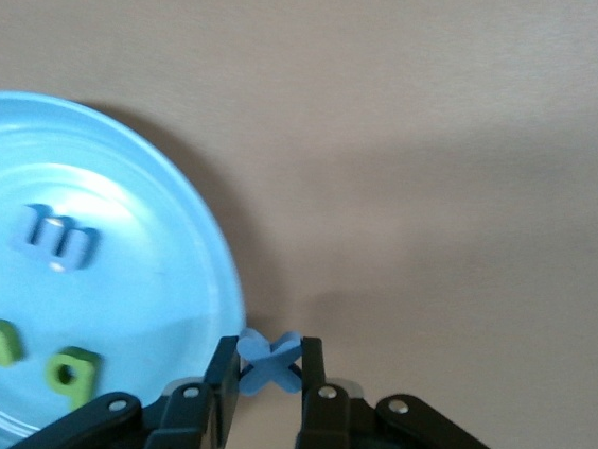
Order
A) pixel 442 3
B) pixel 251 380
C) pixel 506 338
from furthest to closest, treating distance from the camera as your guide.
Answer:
pixel 506 338, pixel 442 3, pixel 251 380

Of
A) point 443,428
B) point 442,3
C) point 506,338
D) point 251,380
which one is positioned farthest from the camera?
point 506,338

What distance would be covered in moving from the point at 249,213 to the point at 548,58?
153mm

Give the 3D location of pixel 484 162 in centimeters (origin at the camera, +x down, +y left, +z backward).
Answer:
(-2.9, -8.6, -19.1)

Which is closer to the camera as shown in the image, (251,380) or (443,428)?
(443,428)

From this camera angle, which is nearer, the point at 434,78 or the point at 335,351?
the point at 434,78

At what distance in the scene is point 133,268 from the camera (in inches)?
7.92

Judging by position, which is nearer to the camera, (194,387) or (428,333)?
(194,387)

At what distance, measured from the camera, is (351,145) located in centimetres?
19.3

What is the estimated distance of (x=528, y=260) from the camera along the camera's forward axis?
0.650 feet

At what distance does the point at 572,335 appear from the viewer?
20.3 centimetres

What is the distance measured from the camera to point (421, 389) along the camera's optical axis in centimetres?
21.1

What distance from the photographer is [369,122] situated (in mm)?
191

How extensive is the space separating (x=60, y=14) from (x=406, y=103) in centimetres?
16.7

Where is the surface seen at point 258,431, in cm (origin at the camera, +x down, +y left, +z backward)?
(11.1, 2.2, -21.9)

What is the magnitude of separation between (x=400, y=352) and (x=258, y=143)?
0.126 metres

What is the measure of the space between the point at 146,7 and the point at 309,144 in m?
0.098

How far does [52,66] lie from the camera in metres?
0.193

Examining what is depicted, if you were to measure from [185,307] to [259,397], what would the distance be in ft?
0.205

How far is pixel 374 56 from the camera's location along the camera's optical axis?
0.186 meters

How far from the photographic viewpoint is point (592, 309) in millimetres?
201

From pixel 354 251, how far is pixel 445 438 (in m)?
0.110

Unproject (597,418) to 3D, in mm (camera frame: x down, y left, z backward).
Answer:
(99, -152, -210)
